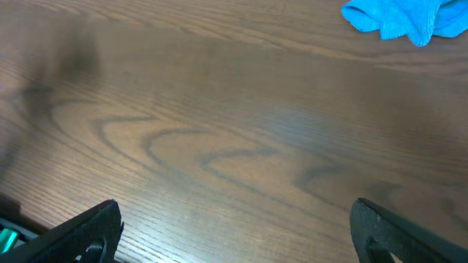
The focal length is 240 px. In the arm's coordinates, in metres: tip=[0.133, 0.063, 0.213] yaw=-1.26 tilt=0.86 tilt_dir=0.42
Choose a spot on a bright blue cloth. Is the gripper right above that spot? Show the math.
Bright blue cloth: at (418, 18)
Going straight down, the gripper lands at: (255, 232)
Gap right in the image ≈ 0.258 m
Gap up in the image ≈ 0.295 m
Image right, in the arm's axes = (cos(yaw), sin(yaw)) = (cos(-1.26), sin(-1.26)) = (0.306, -0.952)
Image up, in the arm's axes = (-sin(yaw), cos(yaw)) = (0.952, 0.306)
Move = gap right * image right + gap up * image up = 0.258 * (0.306, -0.952) + 0.295 * (0.952, 0.306) = (0.360, -0.155) m
Goal = tip + move = (0.133, 0.063) + (0.360, -0.155) = (0.493, -0.092) m
Length of the move = sqrt(0.360^2 + (-0.155)^2) = 0.392 m
Lined up (within 0.02 m)? 0.392 >= 0.02, so no
